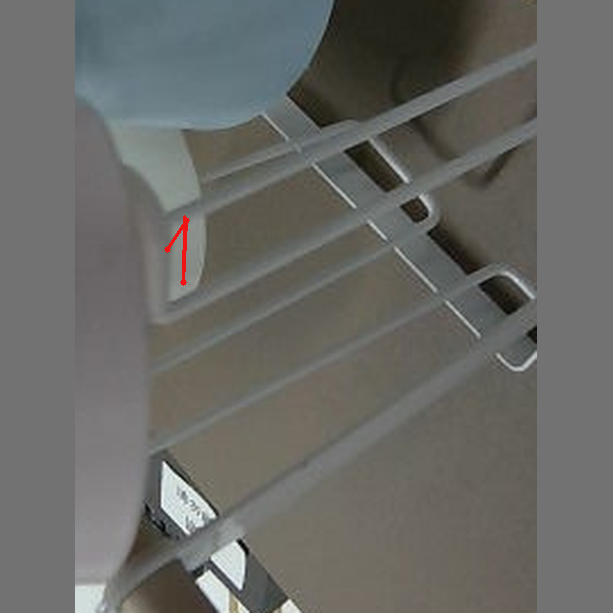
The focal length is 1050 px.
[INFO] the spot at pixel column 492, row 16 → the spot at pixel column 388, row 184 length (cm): 7.3
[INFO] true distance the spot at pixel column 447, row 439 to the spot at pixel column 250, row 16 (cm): 22.0
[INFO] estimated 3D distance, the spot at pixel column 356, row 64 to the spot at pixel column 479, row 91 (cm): 4.8
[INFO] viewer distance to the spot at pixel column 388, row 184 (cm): 34.4
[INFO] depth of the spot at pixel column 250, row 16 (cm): 20.7
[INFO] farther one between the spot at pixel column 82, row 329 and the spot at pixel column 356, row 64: spot at pixel column 356, row 64
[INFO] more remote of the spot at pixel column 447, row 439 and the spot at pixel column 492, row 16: spot at pixel column 447, row 439
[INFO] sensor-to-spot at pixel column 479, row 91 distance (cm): 30.2
